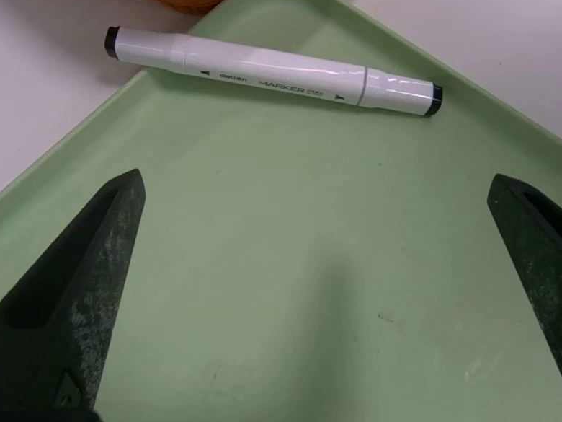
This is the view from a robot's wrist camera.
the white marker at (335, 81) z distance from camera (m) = 0.204
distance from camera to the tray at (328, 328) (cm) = 18.3
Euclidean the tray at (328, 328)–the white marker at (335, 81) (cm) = 10.5
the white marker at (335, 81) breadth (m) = 0.017
